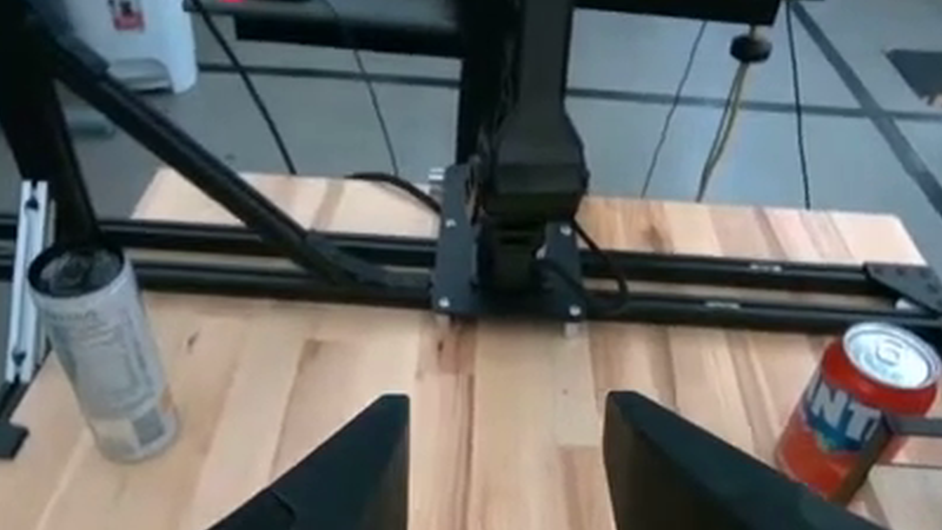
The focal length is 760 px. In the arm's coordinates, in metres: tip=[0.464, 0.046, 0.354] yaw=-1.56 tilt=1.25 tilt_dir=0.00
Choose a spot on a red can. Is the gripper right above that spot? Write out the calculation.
Red can: pixel (877, 378)
Where the gripper would land: below the picture
Offset right in the picture: about 0.251 m
Offset up in the picture: about 0.238 m
Picture right, in the arm's axes = (cos(yaw), sin(yaw)) = (cos(-1.56), sin(-1.56)) = (0.011, -1.000)
Picture up, in the arm's axes = (-sin(yaw), cos(yaw)) = (1.000, 0.011)
Move = offset right * picture right + offset up * picture up = 0.251 * (0.011, -1.000) + 0.238 * (1.000, 0.011) = (0.241, -0.248) m
Goal = tip + move = (0.464, 0.046) + (0.241, -0.248) = (0.705, -0.202) m
Length of the move = sqrt(0.241^2 + (-0.248)^2) = 0.346 m
Lined up (within 0.02 m)? 0.346 >= 0.02, so no
